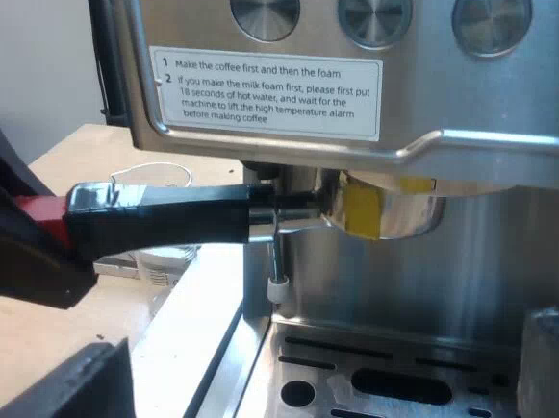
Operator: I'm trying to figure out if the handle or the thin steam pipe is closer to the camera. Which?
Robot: The handle.
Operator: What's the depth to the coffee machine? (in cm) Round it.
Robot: About 17 centimeters.
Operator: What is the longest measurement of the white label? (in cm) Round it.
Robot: About 7 centimeters.
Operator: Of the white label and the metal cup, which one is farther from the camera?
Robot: The metal cup.
